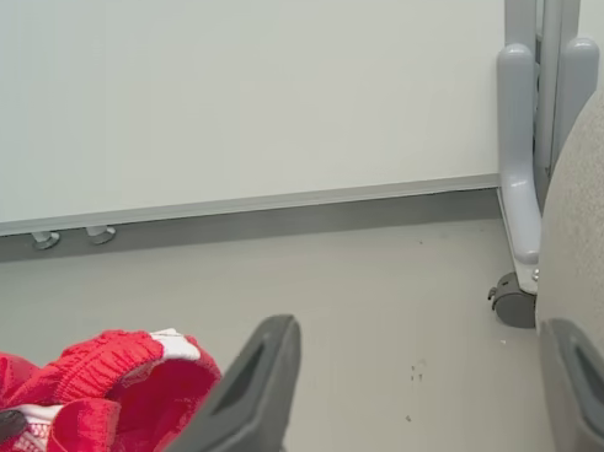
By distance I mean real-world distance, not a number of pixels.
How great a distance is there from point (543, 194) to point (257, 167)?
356 millimetres

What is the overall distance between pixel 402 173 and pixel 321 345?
0.791ft

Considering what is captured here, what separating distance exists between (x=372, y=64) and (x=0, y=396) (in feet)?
1.72

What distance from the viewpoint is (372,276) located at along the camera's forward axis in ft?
2.45

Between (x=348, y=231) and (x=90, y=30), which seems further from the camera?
(x=348, y=231)

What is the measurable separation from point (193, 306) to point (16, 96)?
315 millimetres

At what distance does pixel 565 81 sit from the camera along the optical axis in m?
0.64

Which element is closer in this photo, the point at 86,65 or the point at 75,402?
the point at 75,402

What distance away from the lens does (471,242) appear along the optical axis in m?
0.75

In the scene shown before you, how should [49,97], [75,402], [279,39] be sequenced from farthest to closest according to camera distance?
1. [49,97]
2. [279,39]
3. [75,402]

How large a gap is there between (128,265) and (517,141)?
547 mm

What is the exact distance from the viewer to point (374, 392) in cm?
60.3

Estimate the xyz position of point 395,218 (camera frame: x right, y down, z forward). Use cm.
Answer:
(13.0, -1.1, 83.0)

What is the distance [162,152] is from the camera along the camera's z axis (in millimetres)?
784

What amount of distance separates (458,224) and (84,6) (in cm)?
49.6

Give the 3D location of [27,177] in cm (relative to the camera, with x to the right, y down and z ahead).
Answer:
(-34.4, -5.9, 83.4)

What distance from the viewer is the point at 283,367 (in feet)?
0.32

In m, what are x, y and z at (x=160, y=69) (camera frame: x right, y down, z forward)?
(-0.153, -0.173, 0.721)

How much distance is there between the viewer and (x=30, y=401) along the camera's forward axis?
0.876 ft

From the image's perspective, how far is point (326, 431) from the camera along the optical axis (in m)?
0.58

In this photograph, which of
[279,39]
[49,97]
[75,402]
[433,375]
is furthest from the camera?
[49,97]

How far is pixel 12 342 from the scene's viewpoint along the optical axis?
31.66 inches

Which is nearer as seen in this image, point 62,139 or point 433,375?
point 433,375
